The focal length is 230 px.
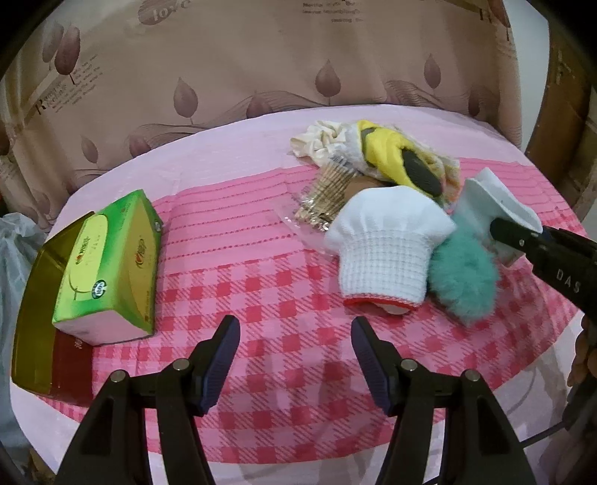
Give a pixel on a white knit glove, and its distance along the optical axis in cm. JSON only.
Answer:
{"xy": [384, 246], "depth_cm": 14.0}

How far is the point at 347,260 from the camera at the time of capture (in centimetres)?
15.4

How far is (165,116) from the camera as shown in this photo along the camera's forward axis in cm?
35.3

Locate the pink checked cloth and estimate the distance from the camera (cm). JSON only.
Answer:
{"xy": [261, 284], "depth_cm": 18.0}

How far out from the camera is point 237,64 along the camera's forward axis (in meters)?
0.299

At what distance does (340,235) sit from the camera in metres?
0.159

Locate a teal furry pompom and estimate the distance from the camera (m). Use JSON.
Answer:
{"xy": [463, 280], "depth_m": 0.128}

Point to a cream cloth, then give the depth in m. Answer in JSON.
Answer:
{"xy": [325, 142], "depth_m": 0.264}

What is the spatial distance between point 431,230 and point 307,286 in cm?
9.9

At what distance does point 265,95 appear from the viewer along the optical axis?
36.1cm

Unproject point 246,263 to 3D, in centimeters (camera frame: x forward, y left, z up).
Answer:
(19.3, 4.1, -0.6)

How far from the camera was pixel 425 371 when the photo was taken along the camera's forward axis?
0.218 ft

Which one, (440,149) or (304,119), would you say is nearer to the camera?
(440,149)

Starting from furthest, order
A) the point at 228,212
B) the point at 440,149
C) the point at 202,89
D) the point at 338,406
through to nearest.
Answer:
the point at 202,89 > the point at 440,149 > the point at 228,212 > the point at 338,406

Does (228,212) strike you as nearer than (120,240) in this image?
No

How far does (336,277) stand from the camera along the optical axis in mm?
177

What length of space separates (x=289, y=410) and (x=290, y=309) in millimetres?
73

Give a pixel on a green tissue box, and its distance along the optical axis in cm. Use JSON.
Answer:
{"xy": [108, 265], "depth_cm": 12.9}

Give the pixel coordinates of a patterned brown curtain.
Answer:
(261, 56)

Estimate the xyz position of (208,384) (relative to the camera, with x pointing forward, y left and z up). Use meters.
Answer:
(0.068, 0.031, -0.045)

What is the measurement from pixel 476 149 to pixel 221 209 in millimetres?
443

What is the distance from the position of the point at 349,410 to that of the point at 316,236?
0.142m

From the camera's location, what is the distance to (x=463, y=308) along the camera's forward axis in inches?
4.92
